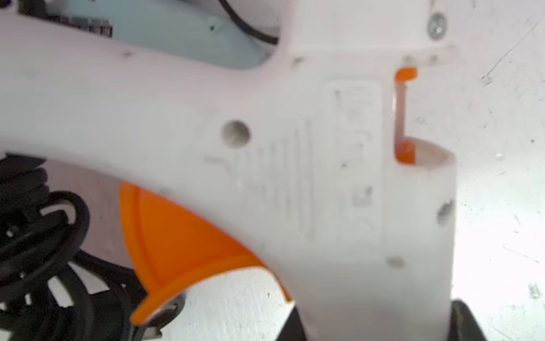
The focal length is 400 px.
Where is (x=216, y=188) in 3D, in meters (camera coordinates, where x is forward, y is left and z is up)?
(0.069, 0.008, -0.002)

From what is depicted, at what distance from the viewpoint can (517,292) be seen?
181 millimetres

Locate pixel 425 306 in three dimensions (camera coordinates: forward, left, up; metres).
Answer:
(0.070, -0.027, -0.022)

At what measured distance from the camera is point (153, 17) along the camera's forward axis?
17.4 cm

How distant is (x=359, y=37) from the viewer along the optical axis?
0.059 metres

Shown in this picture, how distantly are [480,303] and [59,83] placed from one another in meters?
0.190

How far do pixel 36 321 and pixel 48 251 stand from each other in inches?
1.10

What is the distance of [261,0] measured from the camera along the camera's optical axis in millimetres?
185

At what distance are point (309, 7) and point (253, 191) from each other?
0.029 meters

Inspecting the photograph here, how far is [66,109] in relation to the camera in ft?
0.236

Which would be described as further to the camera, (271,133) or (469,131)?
(469,131)

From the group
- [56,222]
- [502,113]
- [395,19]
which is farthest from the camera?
[502,113]

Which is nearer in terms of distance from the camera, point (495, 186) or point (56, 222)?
point (56, 222)

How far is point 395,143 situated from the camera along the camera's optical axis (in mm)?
62

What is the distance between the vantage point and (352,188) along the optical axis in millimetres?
64

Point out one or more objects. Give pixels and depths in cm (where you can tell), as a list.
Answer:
- bundled black cord (22, 272)
- hot melt glue gun (328, 150): 6.3 cm

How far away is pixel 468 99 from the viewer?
0.172m

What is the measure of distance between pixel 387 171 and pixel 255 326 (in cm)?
16.0
